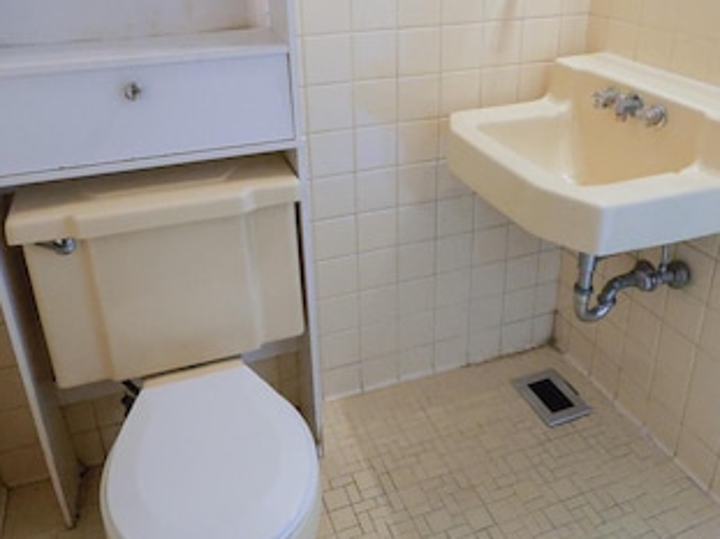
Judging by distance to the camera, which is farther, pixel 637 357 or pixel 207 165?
pixel 637 357

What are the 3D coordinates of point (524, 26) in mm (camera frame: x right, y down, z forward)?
(393, -581, 1513)

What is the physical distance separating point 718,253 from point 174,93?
1.12m

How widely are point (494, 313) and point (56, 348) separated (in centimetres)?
113

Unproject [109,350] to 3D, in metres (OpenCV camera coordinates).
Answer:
(-0.47, 0.15, 1.32)

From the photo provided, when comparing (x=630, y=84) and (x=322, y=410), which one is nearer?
(x=630, y=84)

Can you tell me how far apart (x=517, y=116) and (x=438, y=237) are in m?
0.38

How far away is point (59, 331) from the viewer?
1.27 meters

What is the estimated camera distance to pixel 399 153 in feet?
5.14

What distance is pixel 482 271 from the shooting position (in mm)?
1818

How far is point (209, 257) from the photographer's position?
129 cm

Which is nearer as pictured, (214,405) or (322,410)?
(214,405)

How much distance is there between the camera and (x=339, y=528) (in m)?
1.52

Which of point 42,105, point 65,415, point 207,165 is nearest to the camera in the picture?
point 42,105

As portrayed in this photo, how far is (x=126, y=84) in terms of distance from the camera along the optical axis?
3.55 ft

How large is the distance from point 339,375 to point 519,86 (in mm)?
892

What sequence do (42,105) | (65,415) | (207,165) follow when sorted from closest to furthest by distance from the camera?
(42,105), (207,165), (65,415)

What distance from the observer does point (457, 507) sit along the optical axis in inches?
60.9

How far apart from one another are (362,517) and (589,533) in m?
0.49

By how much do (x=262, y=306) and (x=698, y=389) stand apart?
984 millimetres

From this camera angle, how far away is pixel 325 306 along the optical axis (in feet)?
5.62

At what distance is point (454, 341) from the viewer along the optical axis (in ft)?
6.25

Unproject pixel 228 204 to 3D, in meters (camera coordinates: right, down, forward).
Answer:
(-0.24, -0.12, 1.23)
